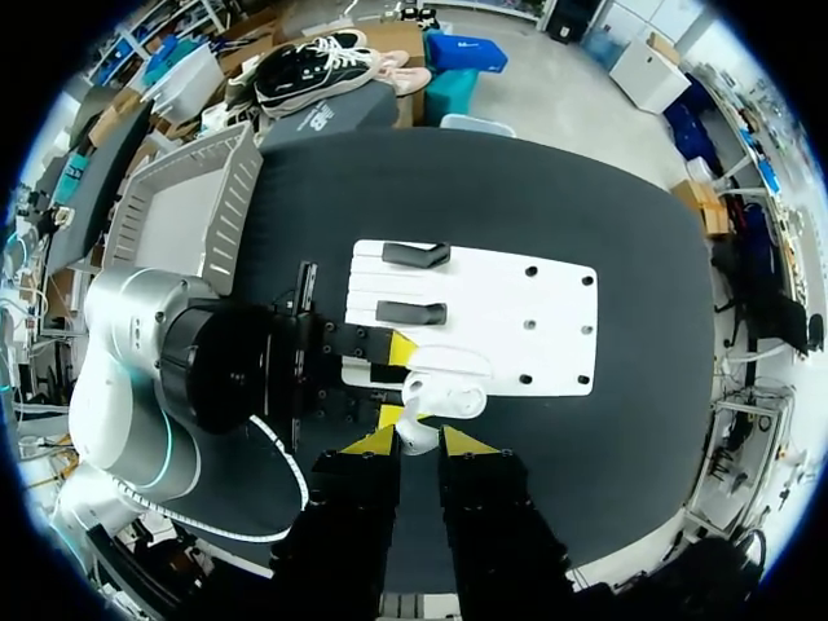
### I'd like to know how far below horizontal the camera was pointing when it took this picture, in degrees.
84

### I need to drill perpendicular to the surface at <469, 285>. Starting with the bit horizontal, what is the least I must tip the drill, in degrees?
90

